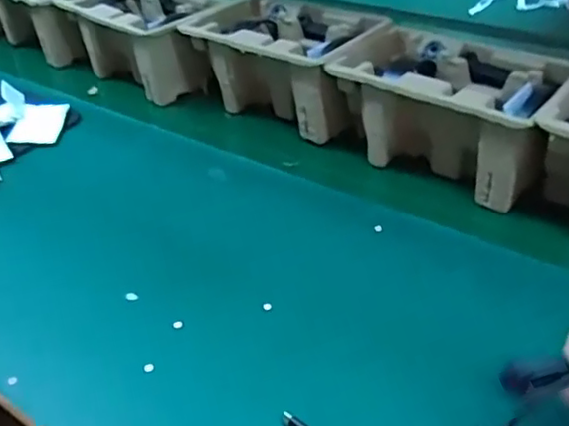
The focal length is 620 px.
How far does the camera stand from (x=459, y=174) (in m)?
0.640

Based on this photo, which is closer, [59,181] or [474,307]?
[474,307]

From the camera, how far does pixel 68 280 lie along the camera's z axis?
1.815 ft

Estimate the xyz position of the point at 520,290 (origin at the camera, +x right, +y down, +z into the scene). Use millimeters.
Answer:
(192, 63, 510)

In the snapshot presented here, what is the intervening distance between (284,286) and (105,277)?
0.159 meters

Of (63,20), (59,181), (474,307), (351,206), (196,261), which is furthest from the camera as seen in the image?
(63,20)

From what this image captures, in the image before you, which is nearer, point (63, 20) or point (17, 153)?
point (17, 153)

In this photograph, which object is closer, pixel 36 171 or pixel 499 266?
pixel 499 266

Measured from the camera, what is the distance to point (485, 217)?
609mm

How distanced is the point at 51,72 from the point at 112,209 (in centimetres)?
42.5

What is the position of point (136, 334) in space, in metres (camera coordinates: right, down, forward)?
(-0.118, 0.096, 0.495)

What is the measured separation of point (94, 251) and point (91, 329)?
0.337ft

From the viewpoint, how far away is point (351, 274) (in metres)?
0.543

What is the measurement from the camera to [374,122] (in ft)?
2.129

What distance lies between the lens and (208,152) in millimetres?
710

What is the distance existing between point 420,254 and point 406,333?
8.5 cm

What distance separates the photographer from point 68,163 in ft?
2.336

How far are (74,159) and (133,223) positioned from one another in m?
0.158

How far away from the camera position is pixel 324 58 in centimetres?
64.6

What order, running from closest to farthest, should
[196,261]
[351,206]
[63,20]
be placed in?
1. [196,261]
2. [351,206]
3. [63,20]

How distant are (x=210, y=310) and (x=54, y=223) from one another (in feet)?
0.721

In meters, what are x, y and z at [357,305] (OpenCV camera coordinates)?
(0.060, 0.077, 0.519)

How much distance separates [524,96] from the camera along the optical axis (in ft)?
1.889
